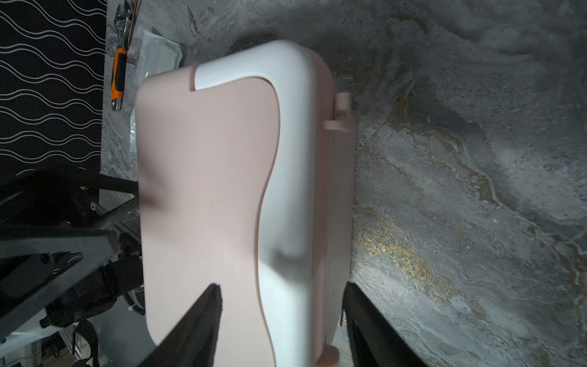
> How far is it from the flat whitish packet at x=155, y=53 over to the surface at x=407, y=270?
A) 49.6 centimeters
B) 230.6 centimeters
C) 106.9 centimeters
A
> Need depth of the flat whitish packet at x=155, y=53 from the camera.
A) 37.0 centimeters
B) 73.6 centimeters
A
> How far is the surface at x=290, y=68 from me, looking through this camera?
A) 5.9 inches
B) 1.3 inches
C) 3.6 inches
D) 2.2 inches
C
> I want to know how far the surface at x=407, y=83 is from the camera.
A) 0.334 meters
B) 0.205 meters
B
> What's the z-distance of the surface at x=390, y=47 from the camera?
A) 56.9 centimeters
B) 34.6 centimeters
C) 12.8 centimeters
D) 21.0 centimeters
D
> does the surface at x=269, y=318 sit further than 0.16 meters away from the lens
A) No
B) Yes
A
